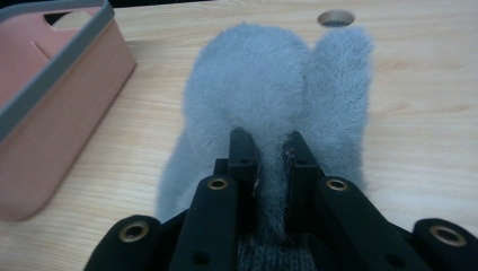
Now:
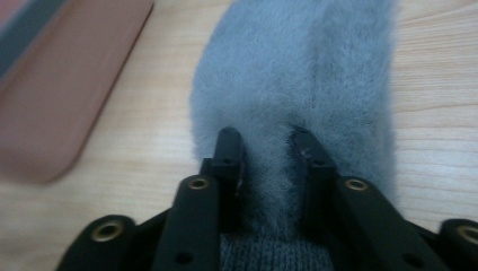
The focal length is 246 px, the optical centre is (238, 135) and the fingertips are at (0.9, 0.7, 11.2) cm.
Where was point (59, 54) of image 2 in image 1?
[47, 117]
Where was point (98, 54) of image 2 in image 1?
[79, 114]
